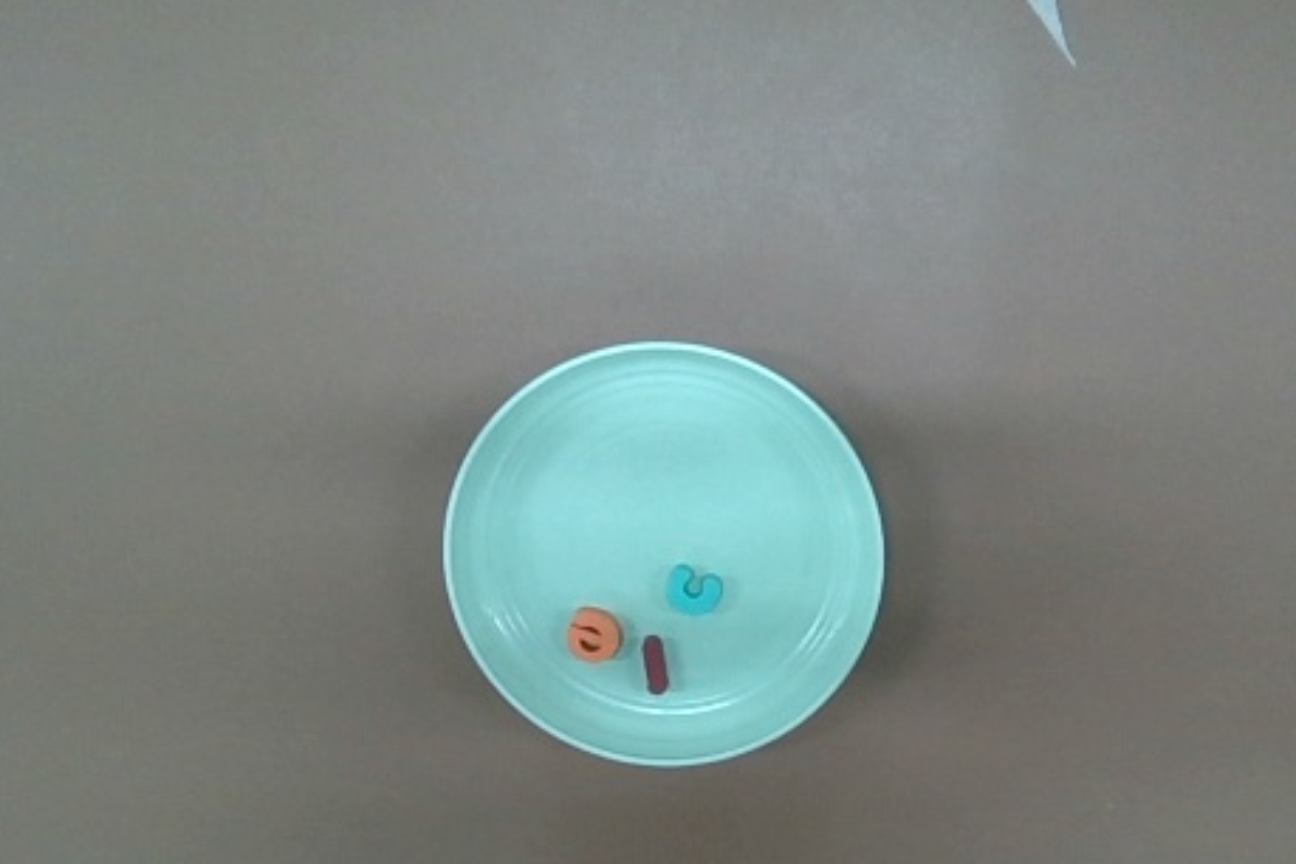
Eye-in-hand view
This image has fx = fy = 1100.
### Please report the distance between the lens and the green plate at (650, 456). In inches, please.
19.6 inches

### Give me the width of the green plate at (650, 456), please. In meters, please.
0.197 meters

